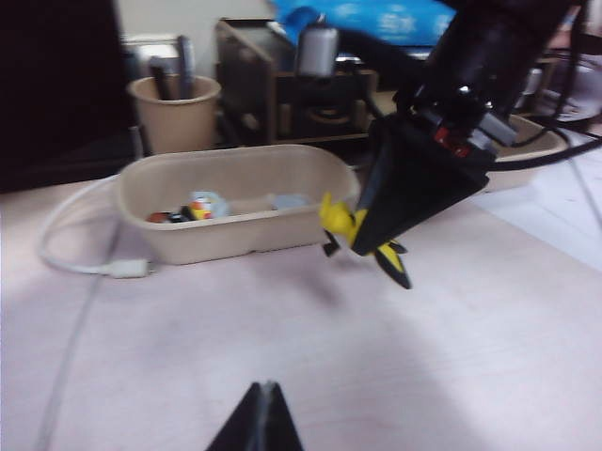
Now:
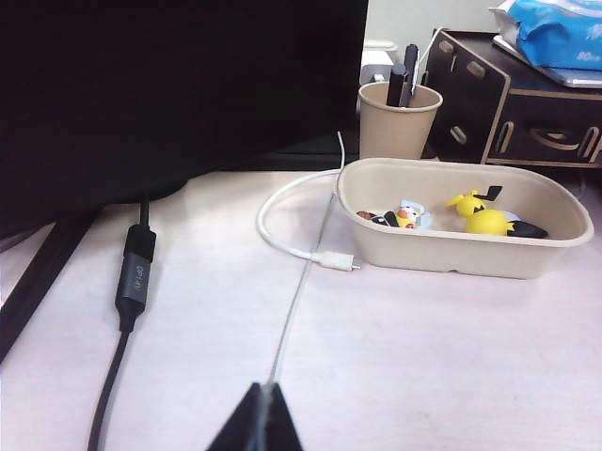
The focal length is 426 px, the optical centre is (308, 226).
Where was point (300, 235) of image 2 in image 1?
[89, 249]
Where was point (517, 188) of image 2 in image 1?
[299, 162]
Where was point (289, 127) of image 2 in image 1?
[54, 135]
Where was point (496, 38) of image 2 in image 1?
[270, 25]
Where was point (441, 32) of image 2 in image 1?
[220, 21]
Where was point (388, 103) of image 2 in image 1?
[161, 98]
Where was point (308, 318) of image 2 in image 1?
[95, 337]
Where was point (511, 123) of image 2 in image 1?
[286, 104]
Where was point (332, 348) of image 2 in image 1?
[122, 361]
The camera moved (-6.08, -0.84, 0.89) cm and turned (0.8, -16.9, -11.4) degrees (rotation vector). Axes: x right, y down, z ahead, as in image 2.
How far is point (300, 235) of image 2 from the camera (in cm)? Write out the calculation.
Same point in image 1: (89, 249)
Lens distortion: small
Corrected for the turn = (89, 249) rotated by (-0.8, 16.9, 11.4) degrees = (229, 225)
Shift in x = 229 − 300 = -71 px
Pixels from centre = 229 − 308 = -79 px
Depth = (focal length × move right − pixels from centre × move ahead) / shift = (426 × (-6.08) − (-79) × 0.89) / (-71) = (-2590.08 − (-70.31)) / (-71) = -2519.77 / (-71) = 35.5 cm
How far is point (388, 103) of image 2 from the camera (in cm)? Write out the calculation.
Same point in image 1: (161, 98)
Lens distortion: small
Corrected for the turn = (161, 98) rotated by (-0.8, 16.9, 11.4) degrees = (317, 97)
Shift in x = 317 − 388 = -71 px
Pixels from centre = 317 − 308 = 9 px
Depth = (focal length × move right − pixels from centre × move ahead) / shift = (426 × (-6.08) − 9 × 0.89) / (-71) = (-2590.08 − 8.01) / (-71) = -2598.09 / (-71) = 36.6 cm
